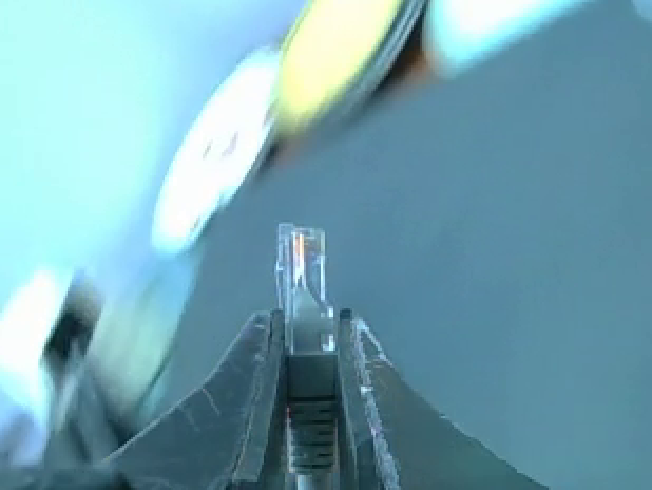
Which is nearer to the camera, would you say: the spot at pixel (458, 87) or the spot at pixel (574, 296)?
the spot at pixel (574, 296)
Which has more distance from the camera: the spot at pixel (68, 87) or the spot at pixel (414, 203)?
the spot at pixel (68, 87)
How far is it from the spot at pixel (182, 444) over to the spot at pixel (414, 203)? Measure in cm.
about 39.4 centimetres
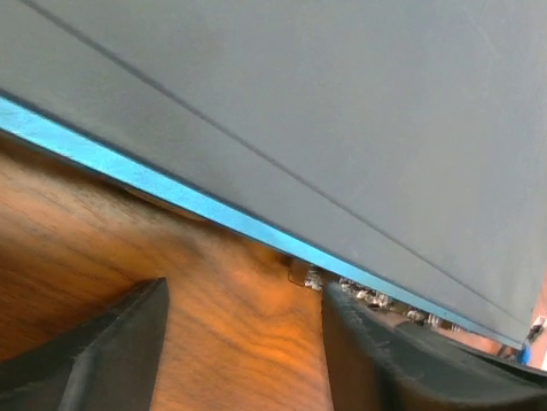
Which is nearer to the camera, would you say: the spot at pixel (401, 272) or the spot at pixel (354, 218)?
the spot at pixel (354, 218)
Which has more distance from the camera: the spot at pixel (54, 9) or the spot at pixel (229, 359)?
the spot at pixel (229, 359)
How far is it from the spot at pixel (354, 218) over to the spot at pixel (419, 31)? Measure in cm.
about 7.2 centimetres
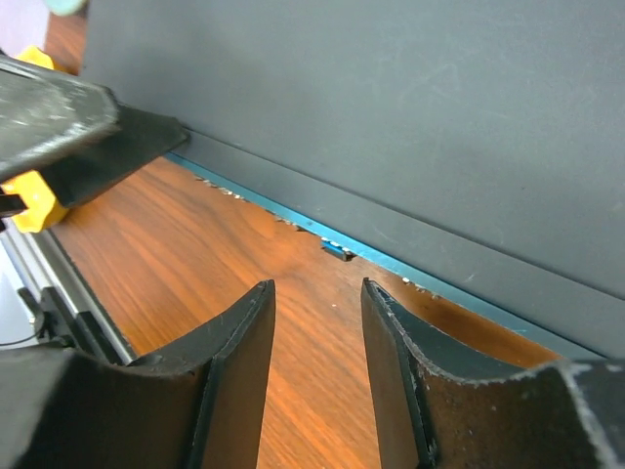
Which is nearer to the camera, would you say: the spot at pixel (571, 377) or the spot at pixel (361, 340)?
the spot at pixel (571, 377)
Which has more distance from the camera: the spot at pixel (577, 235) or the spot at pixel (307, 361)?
the spot at pixel (307, 361)
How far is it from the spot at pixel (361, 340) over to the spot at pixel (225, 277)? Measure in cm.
about 10.6 centimetres
